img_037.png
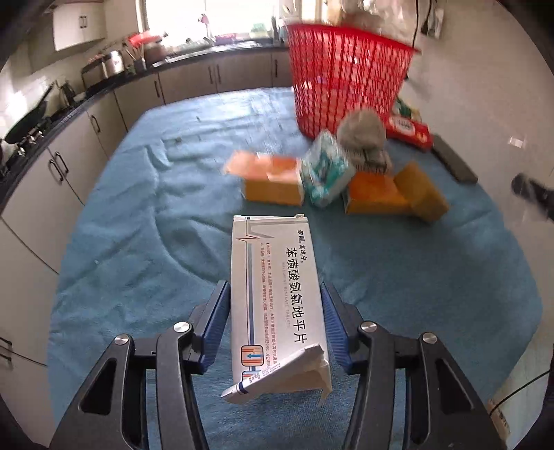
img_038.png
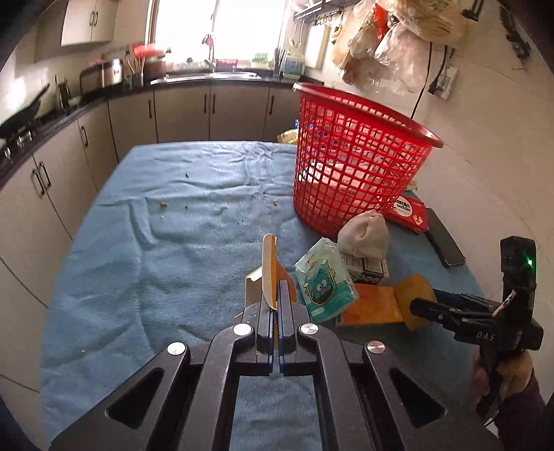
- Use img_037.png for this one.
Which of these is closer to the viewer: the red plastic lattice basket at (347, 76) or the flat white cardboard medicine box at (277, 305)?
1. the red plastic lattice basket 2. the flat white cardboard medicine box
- 2
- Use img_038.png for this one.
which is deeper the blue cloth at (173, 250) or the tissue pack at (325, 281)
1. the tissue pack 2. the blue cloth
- 2
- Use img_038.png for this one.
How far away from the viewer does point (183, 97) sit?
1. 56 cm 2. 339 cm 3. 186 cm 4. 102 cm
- 4
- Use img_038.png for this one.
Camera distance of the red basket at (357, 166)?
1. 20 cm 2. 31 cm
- 1
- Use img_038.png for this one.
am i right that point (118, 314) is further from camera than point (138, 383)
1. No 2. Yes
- 2
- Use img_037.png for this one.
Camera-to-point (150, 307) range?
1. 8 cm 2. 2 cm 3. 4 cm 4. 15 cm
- 4
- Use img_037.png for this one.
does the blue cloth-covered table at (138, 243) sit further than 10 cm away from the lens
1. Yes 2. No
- 1
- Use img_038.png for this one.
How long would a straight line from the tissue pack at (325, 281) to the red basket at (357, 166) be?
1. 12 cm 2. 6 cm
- 1
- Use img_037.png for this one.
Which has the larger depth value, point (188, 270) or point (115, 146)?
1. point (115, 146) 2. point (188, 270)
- 1
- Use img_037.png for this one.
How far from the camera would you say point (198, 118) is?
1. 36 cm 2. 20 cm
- 1
